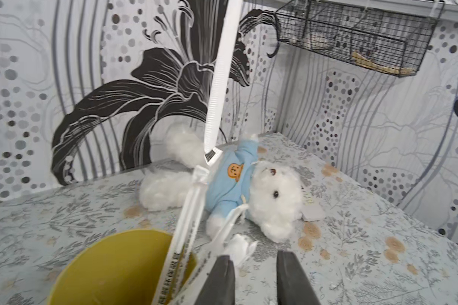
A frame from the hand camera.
Q1. Is the teddy at x=246, y=180 positioned less than 30 cm from the arm's fingertips?
A1. Nope.

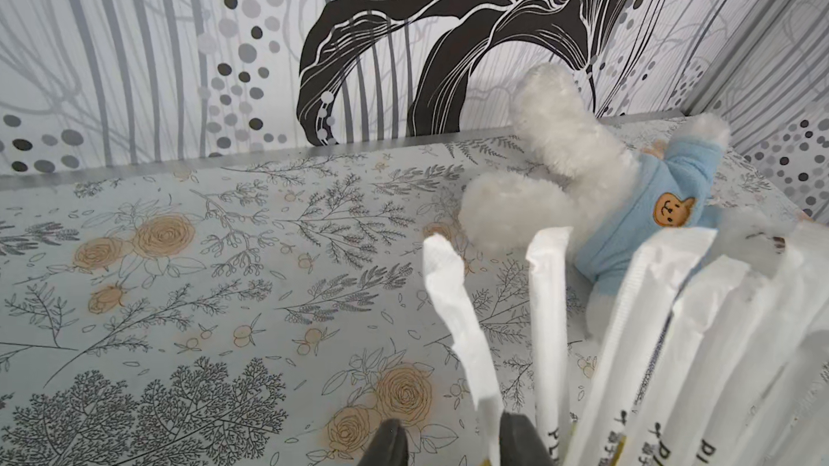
Q2. Is the teddy at x=629, y=193 positioned less than 40 cm from the arm's fingertips?
A2. Yep.

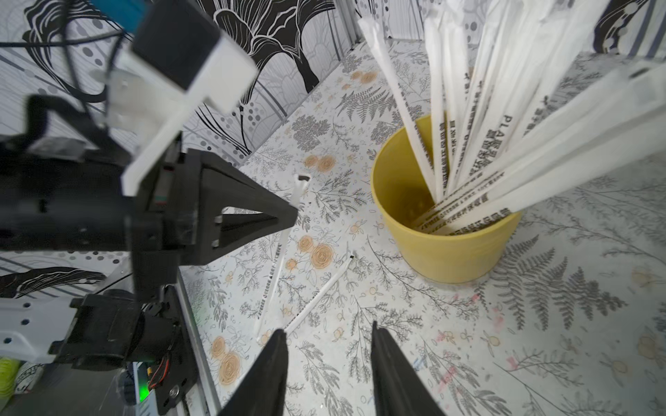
Q3. Is the mustard-yellow cup at x=452, y=259 positioned less than 30 cm from the arm's fingertips?
A3. Yep.

